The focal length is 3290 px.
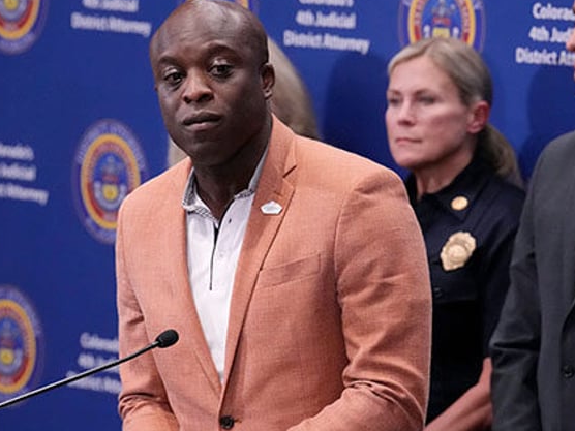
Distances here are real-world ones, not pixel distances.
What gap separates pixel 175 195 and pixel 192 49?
0.44 metres

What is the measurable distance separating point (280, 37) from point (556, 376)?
2.96 m

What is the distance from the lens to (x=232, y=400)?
20.0 feet

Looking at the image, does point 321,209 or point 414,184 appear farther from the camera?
point 414,184

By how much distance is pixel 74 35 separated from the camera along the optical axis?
11778mm

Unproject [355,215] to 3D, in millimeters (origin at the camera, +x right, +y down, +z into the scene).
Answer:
(123, 0, 5989)

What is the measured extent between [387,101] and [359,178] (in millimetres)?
3755

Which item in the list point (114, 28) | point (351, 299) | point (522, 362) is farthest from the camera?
point (114, 28)

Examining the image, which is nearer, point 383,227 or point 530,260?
point 383,227

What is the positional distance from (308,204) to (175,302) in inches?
12.8

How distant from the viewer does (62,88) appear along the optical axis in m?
11.9

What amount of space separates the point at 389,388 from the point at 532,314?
7.24 feet

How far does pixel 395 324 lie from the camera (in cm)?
592

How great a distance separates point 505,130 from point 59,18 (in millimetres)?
3023

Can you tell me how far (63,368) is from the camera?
12.0m

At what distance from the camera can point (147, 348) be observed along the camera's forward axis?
5.59 meters

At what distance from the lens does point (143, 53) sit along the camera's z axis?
1130 cm

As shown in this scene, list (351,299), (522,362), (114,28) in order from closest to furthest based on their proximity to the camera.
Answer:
1. (351,299)
2. (522,362)
3. (114,28)

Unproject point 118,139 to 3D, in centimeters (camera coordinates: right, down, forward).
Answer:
(-59, -27, 1149)

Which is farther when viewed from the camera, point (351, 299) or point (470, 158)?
point (470, 158)

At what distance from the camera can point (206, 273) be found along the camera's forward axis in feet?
20.5

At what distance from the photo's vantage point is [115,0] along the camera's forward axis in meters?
11.5

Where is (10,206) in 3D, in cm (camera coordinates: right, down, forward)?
(-104, -4, 1238)
